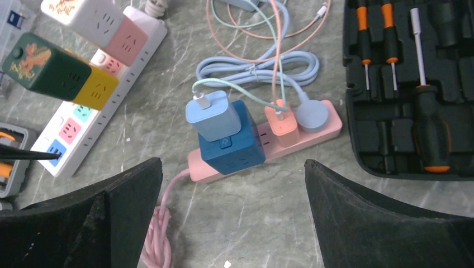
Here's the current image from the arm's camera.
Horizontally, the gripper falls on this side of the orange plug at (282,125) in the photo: left
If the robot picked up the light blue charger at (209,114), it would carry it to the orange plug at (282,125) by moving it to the right in the frame.
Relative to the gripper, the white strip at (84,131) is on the left.
